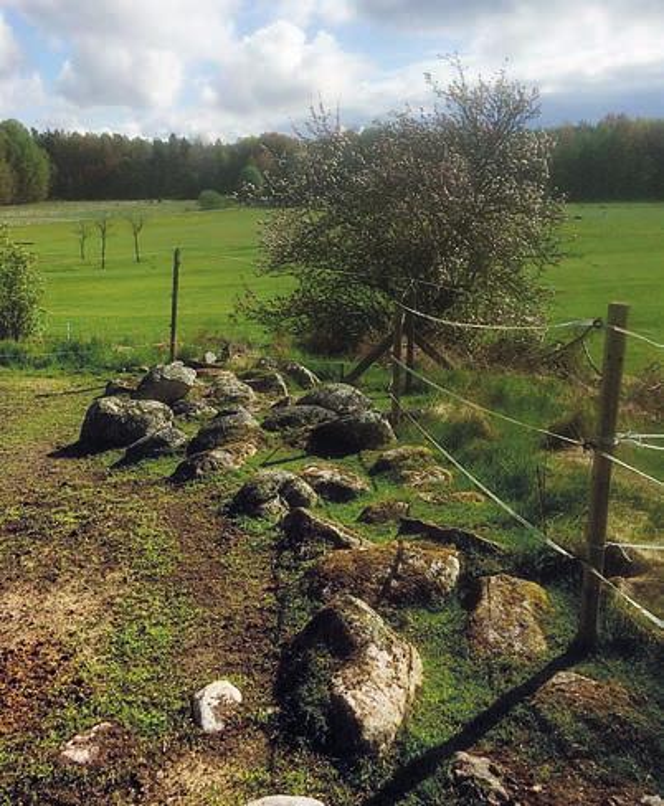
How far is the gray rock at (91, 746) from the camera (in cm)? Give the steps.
Opposite edges: (67, 761), (115, 724)
Actual span: about 32.4 cm
Span in the image = sqrt((115 - 67)^2 + (761 - 724)^2) = 61 px
Focal length: about 850 px
Depth = focal length * actual span / span in the image = 850 * 32.4 / 61 = 451.5 cm
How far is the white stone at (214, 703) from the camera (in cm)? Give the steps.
Opposite edges: (217, 680), (217, 732)
Actual span: about 29.9 cm
Span in the image = 732 - 680 = 52 px
Depth = focal length * actual span / span in the image = 850 * 29.9 / 52 = 488.8 cm
